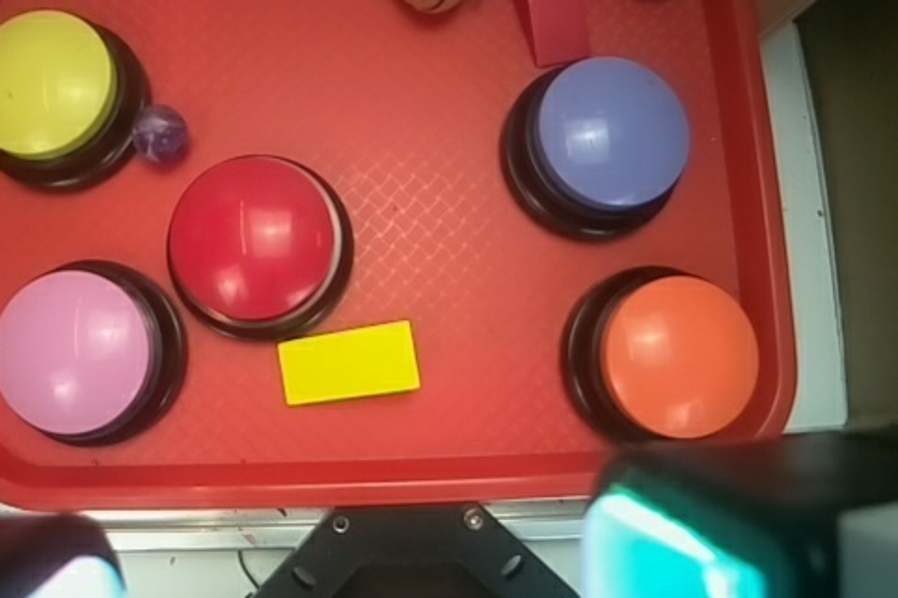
The estimated width of the ball is 1.0 inches.
